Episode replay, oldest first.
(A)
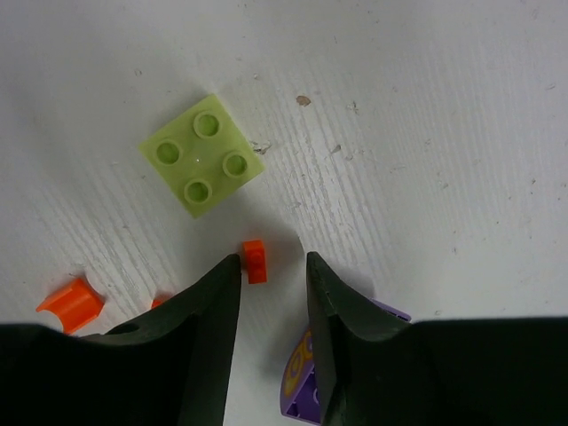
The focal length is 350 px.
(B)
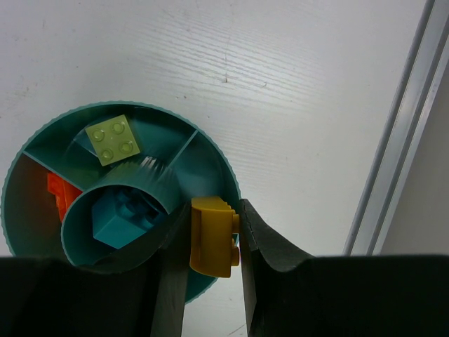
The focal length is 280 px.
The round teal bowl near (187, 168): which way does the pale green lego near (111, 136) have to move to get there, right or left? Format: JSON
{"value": "right"}
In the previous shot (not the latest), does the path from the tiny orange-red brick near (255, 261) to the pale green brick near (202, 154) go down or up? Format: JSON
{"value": "up"}
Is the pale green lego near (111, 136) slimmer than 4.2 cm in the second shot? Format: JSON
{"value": true}
